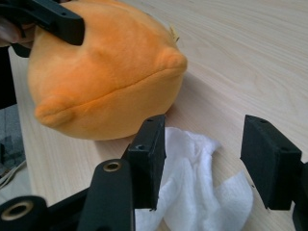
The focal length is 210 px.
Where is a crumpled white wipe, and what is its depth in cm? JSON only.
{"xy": [191, 192], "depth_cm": 14.6}
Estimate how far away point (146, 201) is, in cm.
7.3
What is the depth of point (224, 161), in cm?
17.4
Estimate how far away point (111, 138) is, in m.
0.171
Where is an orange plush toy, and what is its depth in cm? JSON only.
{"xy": [105, 72], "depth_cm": 14.1}
